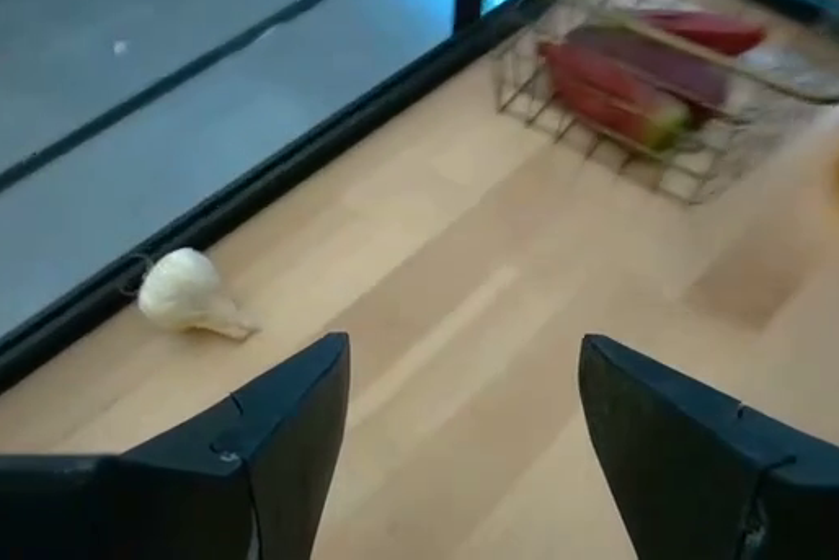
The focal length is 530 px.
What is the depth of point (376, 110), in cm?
39.6
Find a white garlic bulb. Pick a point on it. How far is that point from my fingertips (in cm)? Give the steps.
Where the fingertips would meet: at (455, 363), depth ≈ 11.0 cm
White garlic bulb: at (185, 293), depth ≈ 29.9 cm
Forward = object depth - fingertip depth = 29.9 - 11.0 = 18.9 cm
Right of the fingertips ≈ -13.5 cm
Down from the fingertips ≈ -0.7 cm
Total distance = √(forward² + right² + down²) = √(18.9² + (-13.5)² + (-0.7)²) = 23.2 cm
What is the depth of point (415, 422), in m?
0.297
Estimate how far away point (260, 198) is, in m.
0.368
